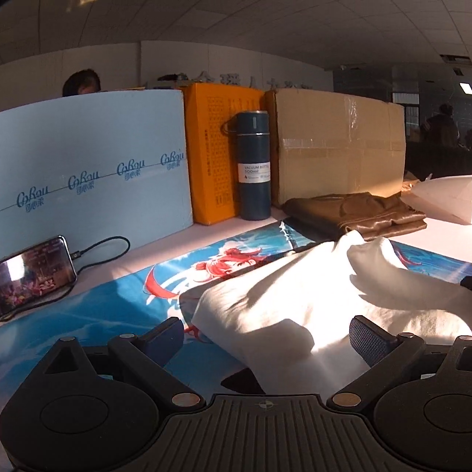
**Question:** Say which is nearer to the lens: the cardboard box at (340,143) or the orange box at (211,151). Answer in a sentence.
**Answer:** Between the cardboard box at (340,143) and the orange box at (211,151), the one more in the foreground is the orange box.

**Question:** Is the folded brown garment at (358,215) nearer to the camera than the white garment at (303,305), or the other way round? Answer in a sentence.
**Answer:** Between the folded brown garment at (358,215) and the white garment at (303,305), the nearer to the camera turns out to be the white garment.

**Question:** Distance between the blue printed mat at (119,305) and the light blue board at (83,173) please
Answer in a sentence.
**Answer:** The real-world distance between the blue printed mat and the light blue board is approximately 21.5cm.

